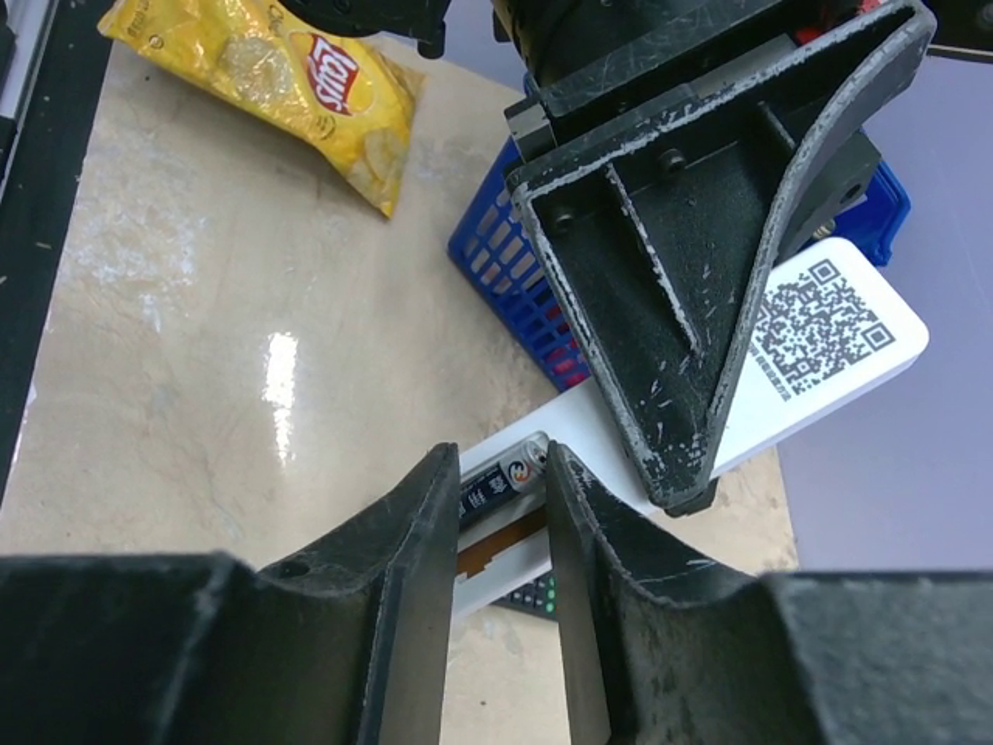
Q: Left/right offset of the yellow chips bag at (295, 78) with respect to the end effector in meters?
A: 0.161 m left
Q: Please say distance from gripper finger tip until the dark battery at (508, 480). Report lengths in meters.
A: 0.007 m
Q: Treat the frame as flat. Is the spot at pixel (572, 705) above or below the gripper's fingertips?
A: below
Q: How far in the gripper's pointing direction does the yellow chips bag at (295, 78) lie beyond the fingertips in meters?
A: 0.388 m
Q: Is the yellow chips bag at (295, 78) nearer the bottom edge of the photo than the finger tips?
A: no
